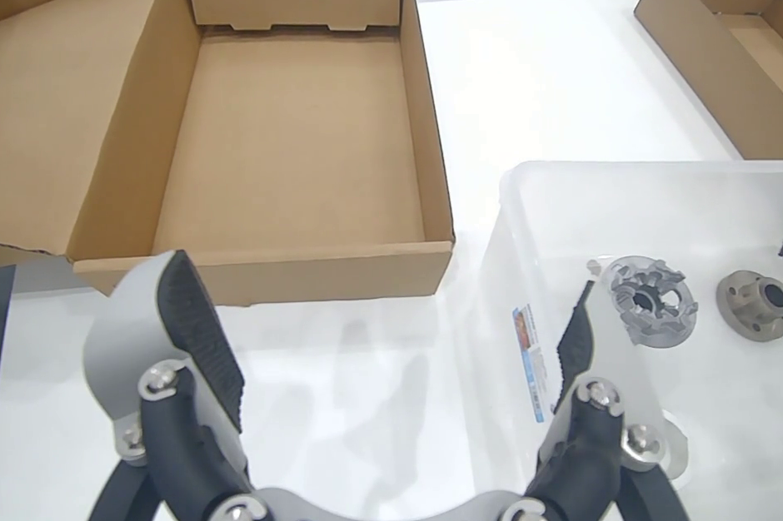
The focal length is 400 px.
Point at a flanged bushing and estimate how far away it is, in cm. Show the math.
Location: (755, 307)
Opposite edges: (743, 336), (764, 275)
Size in the image = √((764 - 743)² + (336 - 275)²) = 65 px
Real size ≈ 4.6 cm
Distance = focal length × real size / size in the image = 400 × 4.6 / 65 = 28.3 cm
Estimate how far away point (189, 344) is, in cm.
9.4
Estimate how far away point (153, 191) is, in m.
0.306
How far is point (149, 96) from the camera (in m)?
0.309
